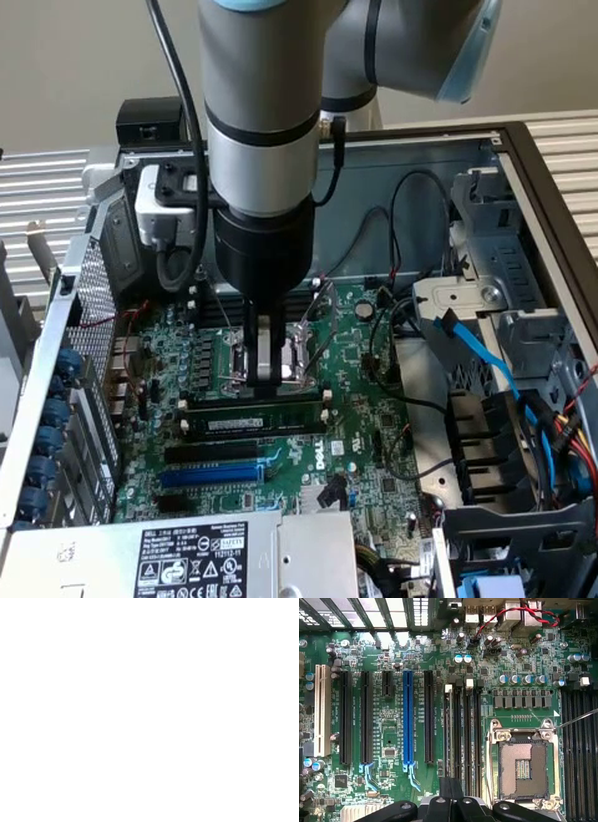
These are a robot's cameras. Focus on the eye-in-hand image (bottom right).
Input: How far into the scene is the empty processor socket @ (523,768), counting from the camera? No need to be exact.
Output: 22 cm
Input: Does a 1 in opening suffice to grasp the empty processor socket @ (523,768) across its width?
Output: no
